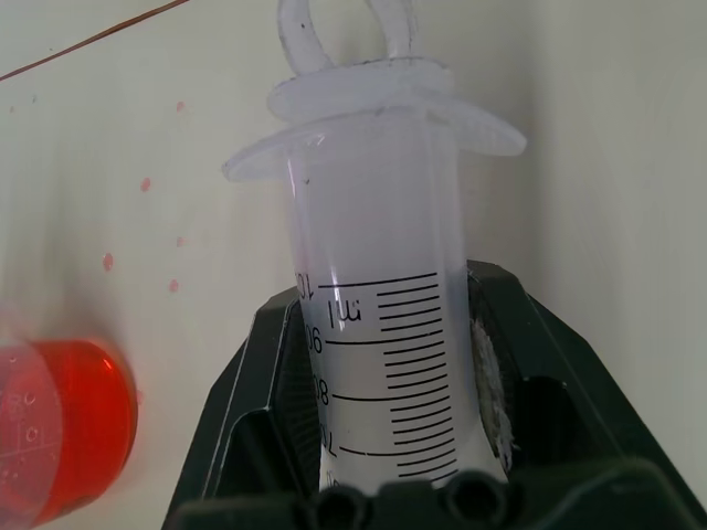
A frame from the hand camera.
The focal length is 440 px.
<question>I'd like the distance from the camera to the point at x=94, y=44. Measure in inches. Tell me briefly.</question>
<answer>The point at x=94, y=44 lies at roughly 7.3 in from the camera.</answer>
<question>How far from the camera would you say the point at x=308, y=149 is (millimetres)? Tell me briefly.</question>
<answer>The range from the camera to the point at x=308, y=149 is 76 mm.</answer>
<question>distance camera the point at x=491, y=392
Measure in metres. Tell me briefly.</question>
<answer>Measured from the camera, the point at x=491, y=392 is 0.074 m away.</answer>
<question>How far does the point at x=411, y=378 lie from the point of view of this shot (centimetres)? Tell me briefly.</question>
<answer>From the viewpoint of this photo, the point at x=411, y=378 is 7.6 cm away.</answer>
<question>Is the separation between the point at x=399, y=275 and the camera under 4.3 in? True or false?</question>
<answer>True.</answer>
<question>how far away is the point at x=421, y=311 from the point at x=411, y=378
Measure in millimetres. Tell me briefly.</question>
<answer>As the crow flies, the point at x=411, y=378 to the point at x=421, y=311 is 12 mm.</answer>
